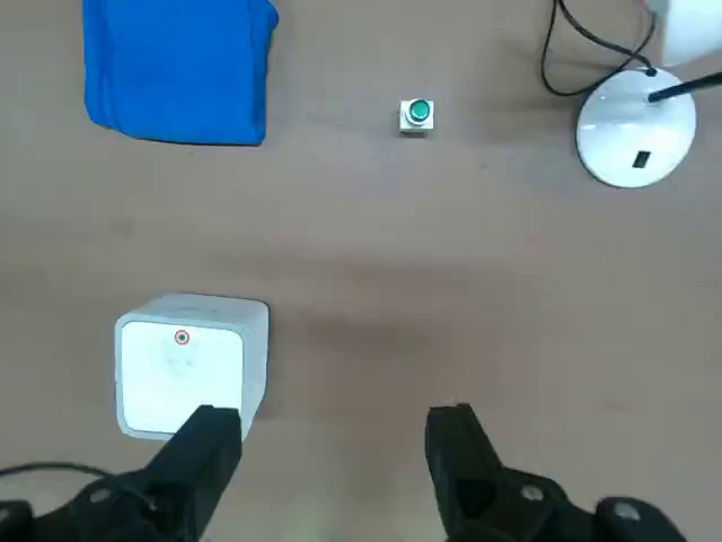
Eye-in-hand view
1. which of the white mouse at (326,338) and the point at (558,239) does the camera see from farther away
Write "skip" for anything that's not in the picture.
skip
2. camera to the green button at (417,113) distance pls
Write "skip" for anything that's not in the picture.
457 millimeters.
3. Find a white box. Give the pixel, then the depth in millimeters. Write "skip" for anything that's not in the picture.
(186,364), 479 millimeters
4. What's the z-distance of the point at (227,36) from the camera?
488 millimeters.
